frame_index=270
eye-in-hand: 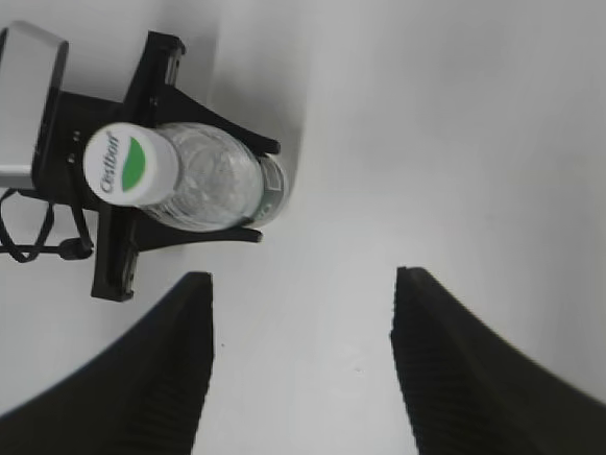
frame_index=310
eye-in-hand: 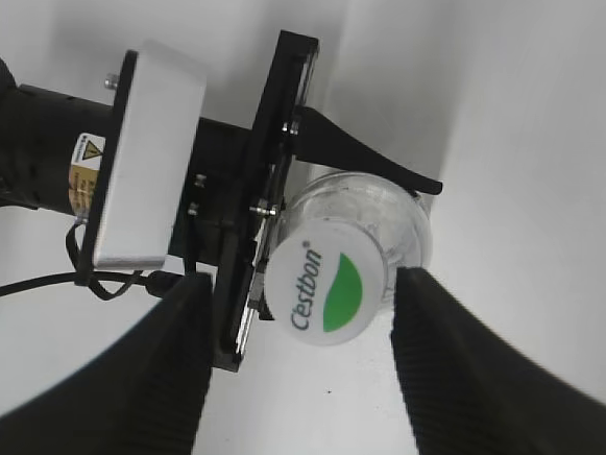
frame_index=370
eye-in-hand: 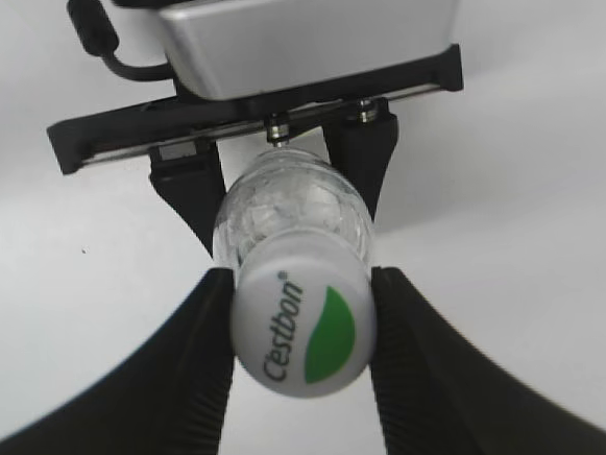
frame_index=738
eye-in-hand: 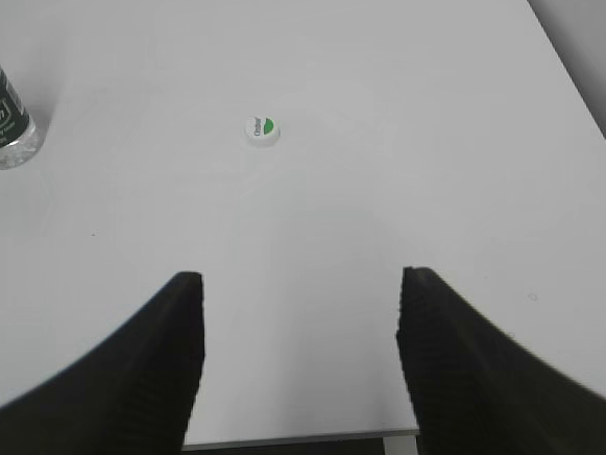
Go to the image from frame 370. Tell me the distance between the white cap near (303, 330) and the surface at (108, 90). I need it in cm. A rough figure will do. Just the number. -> 21
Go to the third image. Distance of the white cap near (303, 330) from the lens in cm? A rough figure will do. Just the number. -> 10
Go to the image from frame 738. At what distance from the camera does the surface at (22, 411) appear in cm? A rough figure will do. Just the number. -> 7
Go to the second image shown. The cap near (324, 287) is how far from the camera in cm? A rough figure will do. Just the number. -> 13
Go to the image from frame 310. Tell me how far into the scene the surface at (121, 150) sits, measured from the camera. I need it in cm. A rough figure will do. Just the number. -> 15
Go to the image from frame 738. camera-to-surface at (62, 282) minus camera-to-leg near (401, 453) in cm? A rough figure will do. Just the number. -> 5
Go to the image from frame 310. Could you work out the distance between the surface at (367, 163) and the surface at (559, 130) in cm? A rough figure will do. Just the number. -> 12
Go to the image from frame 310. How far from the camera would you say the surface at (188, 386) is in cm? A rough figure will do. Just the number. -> 10
